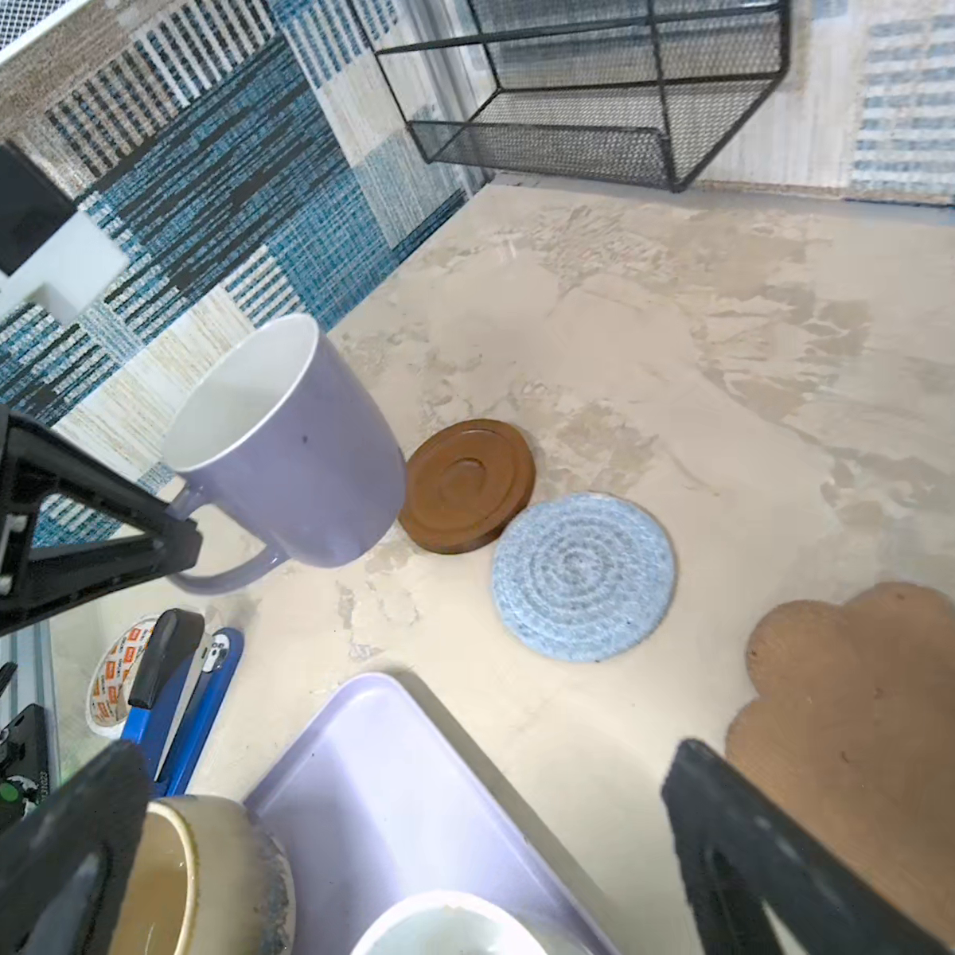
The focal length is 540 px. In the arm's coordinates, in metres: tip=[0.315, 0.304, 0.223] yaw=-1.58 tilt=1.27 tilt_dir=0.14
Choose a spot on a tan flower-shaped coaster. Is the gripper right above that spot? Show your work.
Tan flower-shaped coaster: at (906, 734)
Where the gripper would land: (611, 924)
Offset right in the image ≈ 0.132 m
Offset up in the image ≈ 0.049 m
Image right, in the arm's axes = (cos(yaw), sin(yaw)) = (cos(-1.58), sin(-1.58)) = (-0.009, -1.000)
Image up, in the arm's axes = (-sin(yaw), cos(yaw)) = (1.000, -0.009)
Move = offset right × image right + offset up × image up = 0.132 × (-0.009, -1.000) + 0.049 × (1.000, -0.009) = (0.048, -0.132) m
New position = tip + move = (0.315, 0.304) + (0.048, -0.132) = (0.363, 0.172) m
Distance to move = √(0.048² + (-0.132)²) = 0.140 m
Lined up (within 0.02 m)? 0.140 ≥ 0.02, so no
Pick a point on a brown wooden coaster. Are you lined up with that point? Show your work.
Brown wooden coaster: at (471, 472)
Where the gripper would land: (611, 924)
Offset right in the image ≈ -0.033 m
Offset up in the image ≈ 0.253 m
Image right, in the arm's axes = (cos(yaw), sin(yaw)) = (cos(-1.58), sin(-1.58)) = (-0.009, -1.000)
Image up, in the arm's axes = (-sin(yaw), cos(yaw)) = (1.000, -0.009)
Move = offset right × image right + offset up × image up = -0.033 × (-0.009, -1.000) + 0.253 × (1.000, -0.009) = (0.253, 0.031) m
New position = tip + move = (0.315, 0.304) + (0.253, 0.031) = (0.568, 0.335) m
Distance to move = √(0.253² + 0.031²) = 0.255 m
Lined up (within 0.02 m)? 0.255 ≥ 0.02, so no
